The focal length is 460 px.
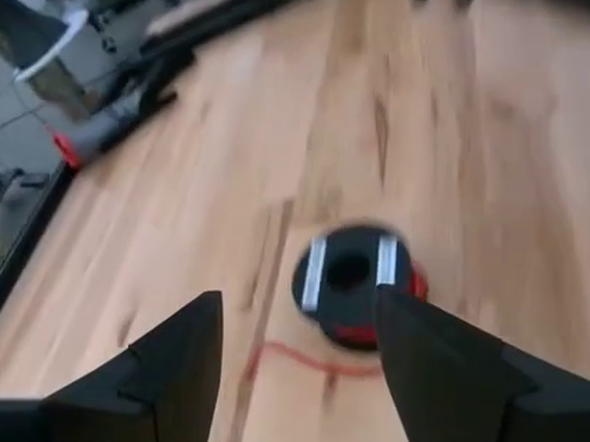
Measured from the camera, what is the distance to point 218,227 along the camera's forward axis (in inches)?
15.25

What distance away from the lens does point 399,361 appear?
0.09 m

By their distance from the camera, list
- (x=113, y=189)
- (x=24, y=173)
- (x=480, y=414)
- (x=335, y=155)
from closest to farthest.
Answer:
(x=480, y=414) < (x=335, y=155) < (x=113, y=189) < (x=24, y=173)

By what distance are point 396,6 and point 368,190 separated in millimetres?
234

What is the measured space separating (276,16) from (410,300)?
563 millimetres

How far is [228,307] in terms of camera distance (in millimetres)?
327

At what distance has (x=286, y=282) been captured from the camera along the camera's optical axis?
1.034 feet

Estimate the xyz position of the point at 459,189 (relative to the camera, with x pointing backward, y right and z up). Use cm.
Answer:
(-29.5, 10.2, 2.0)

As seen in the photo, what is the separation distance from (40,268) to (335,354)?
39.5 cm

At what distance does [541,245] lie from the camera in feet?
0.81

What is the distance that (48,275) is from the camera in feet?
1.57

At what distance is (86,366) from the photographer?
36.0cm

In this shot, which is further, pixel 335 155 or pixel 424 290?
pixel 335 155

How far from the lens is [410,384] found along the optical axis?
0.282ft

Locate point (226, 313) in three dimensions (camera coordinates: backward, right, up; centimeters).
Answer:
(-32.4, -5.0, -6.6)

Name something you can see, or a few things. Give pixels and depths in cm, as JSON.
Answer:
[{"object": "disc", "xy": [355, 282], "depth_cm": 24.7}]

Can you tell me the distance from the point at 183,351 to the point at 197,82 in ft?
1.84

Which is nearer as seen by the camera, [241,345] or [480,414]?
[480,414]
